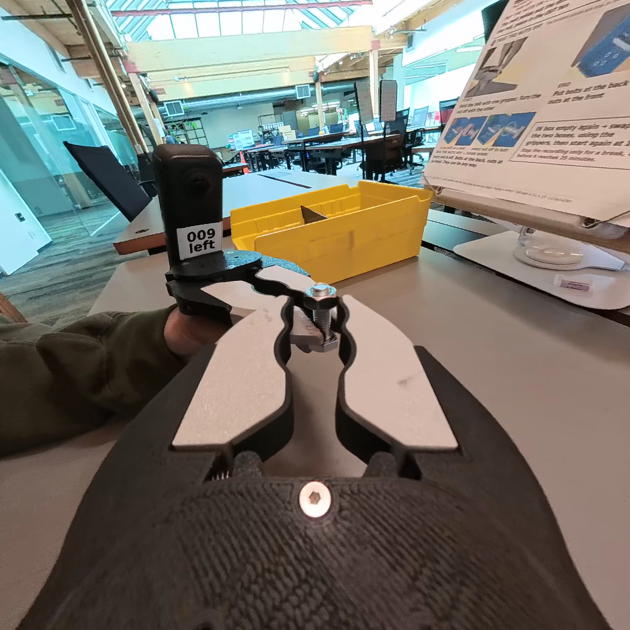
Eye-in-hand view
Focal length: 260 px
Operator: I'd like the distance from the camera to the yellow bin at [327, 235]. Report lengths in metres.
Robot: 0.360 m
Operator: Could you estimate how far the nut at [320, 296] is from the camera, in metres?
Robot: 0.133 m
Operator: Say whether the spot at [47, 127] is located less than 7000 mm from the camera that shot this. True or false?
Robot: true
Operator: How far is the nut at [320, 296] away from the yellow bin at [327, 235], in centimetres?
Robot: 24.8 cm
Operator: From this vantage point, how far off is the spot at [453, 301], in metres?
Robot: 0.334 m
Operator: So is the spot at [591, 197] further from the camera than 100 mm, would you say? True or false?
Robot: true
